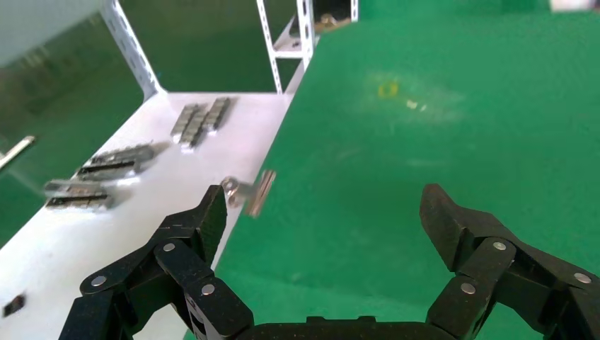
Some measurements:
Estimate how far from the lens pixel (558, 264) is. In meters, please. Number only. 0.098
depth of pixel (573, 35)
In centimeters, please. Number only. 57.5
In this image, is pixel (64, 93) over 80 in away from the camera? Yes.
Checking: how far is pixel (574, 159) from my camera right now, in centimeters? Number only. 38.7
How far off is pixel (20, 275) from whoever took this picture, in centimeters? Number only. 51.8
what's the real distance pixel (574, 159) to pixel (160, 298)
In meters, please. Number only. 0.490
